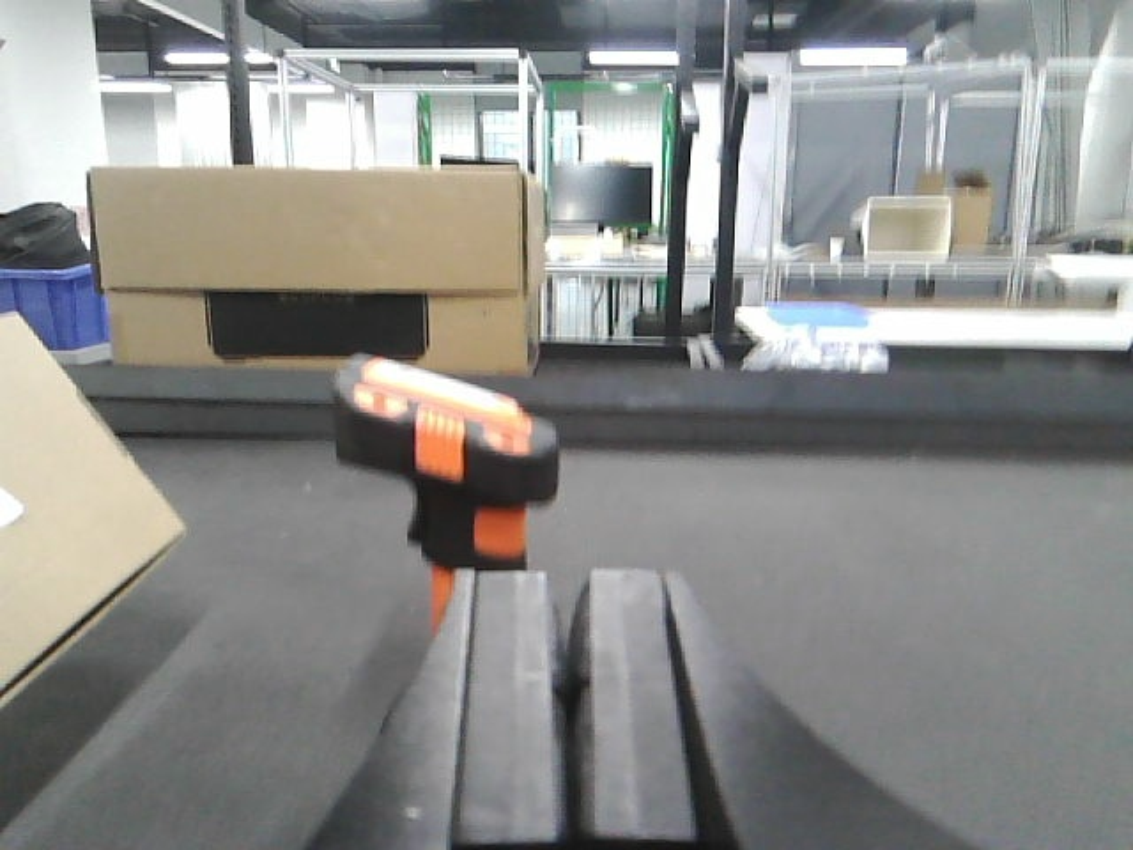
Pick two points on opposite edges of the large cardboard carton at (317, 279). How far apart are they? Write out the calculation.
True size ≈ 21.6 cm
Endpoints: (317, 170), (317, 365)
Size in the image = 365 - 170 = 195 px
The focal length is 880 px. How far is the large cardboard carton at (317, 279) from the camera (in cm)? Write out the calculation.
Distance from the camera = focal length · true size / size in the image = 880 · 21.6 / 195 = 97.5 cm
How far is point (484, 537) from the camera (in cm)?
39.8
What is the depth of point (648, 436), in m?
0.963
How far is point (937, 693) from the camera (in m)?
0.478
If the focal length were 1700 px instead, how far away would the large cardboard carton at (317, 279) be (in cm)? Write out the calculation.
Distance from the camera = focal length · true size / size in the image = 1700 · 21.6 / 195 = 188.3 cm
